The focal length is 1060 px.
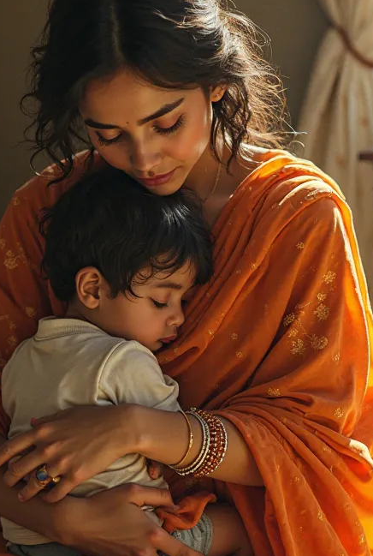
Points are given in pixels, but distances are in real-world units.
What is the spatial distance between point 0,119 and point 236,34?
326cm

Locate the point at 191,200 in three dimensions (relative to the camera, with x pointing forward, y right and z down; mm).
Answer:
(1692, 7, -122)

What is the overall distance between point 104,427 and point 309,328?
36cm

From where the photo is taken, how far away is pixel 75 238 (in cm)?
160

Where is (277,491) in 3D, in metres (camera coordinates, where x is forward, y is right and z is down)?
(1.51, 0.13, 0.30)

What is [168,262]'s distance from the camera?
1.57m

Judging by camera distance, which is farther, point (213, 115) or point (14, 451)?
point (213, 115)

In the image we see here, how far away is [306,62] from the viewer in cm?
434

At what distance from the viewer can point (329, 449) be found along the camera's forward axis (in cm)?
157

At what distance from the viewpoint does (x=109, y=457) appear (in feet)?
4.73

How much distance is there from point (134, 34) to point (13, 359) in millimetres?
528

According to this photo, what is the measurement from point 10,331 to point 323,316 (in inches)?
20.9

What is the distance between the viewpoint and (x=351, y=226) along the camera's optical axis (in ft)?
5.67

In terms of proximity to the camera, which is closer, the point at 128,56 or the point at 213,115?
the point at 128,56

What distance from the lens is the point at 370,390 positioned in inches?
70.2

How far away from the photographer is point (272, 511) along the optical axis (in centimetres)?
154

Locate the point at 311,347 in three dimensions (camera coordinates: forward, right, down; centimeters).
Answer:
(160, 19, 10)

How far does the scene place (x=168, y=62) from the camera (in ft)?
5.01

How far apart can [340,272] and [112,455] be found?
455 mm

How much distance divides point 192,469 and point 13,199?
0.63 metres

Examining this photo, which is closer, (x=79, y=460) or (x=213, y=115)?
(x=79, y=460)
